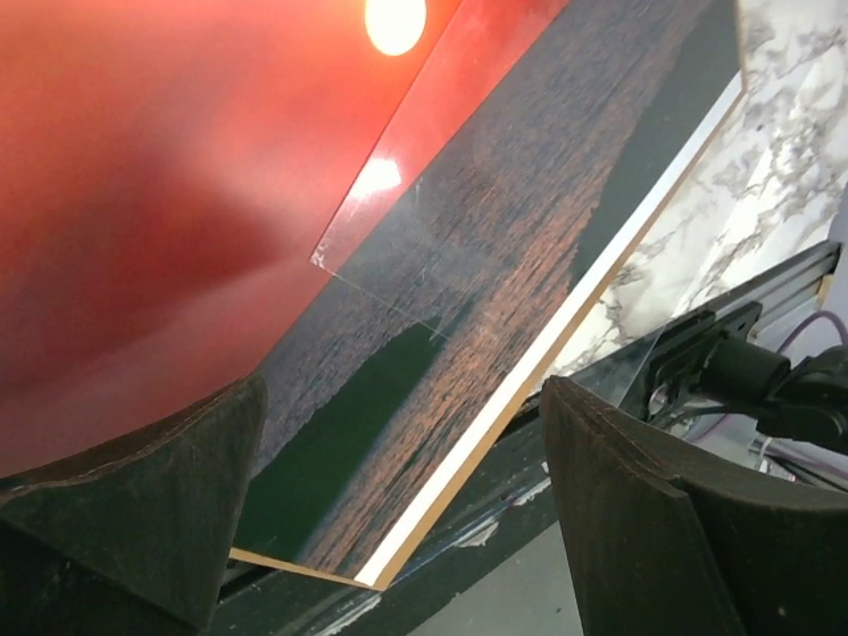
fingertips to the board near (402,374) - 0.100 m.
